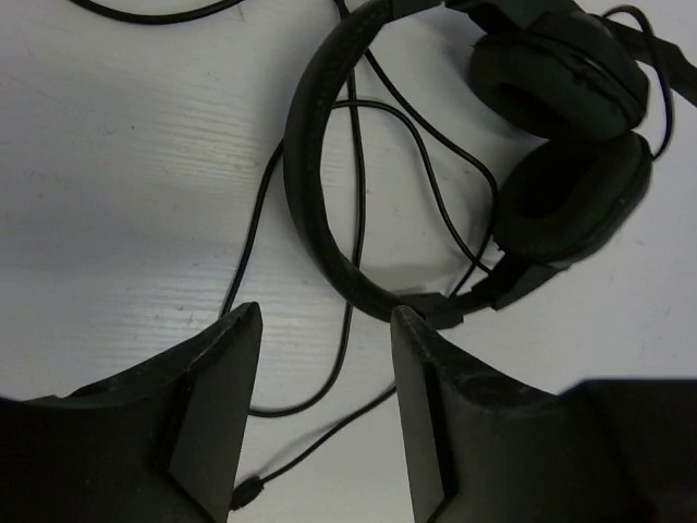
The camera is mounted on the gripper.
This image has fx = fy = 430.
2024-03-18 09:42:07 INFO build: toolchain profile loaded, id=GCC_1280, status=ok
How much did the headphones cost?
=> I can't tell the price of the headphones from the photo.
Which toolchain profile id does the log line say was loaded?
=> The log line says the profile id is GCC_1280.
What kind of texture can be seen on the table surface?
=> The pale surface has a faint streaky, wood-grain-like texture.
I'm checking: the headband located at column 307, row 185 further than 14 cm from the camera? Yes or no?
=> yes
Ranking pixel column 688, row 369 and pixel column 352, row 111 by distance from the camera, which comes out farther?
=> pixel column 688, row 369
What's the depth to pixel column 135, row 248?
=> approx. 18.9 cm
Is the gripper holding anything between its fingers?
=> No, the gripper's fingers are open with nothing gripped between them.
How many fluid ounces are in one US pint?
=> There are 16 US fluid ounces in one US pint.
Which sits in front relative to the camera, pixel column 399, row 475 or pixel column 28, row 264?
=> pixel column 28, row 264
